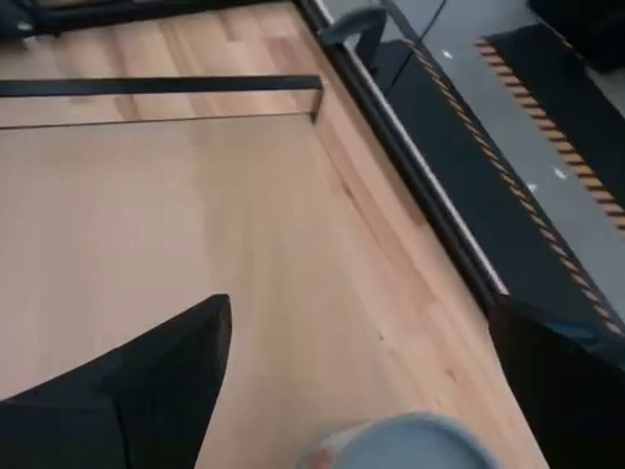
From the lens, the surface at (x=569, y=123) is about 1.82 metres away.
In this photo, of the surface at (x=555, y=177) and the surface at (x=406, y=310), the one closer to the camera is the surface at (x=406, y=310).
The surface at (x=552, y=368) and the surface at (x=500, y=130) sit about 1.85 metres from each other.
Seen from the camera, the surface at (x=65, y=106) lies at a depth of 0.24 metres.
